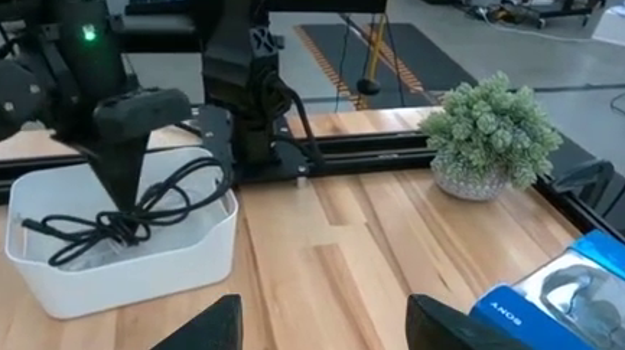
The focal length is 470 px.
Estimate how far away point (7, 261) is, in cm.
47.9
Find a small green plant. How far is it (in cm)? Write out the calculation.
Location: (490, 133)
Edges: (458, 88), (520, 187)
Size in pixels = √((520 − 458)² + (187 − 88)²) = 117 px
Real size ≈ 13.8 cm
Depth = focal length × real size ÷ size in pixels = 470 × 13.8 ÷ 117 = 55.4 cm
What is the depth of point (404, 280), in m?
0.481
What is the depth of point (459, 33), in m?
3.934
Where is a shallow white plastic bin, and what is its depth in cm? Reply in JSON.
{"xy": [179, 262], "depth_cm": 42.1}
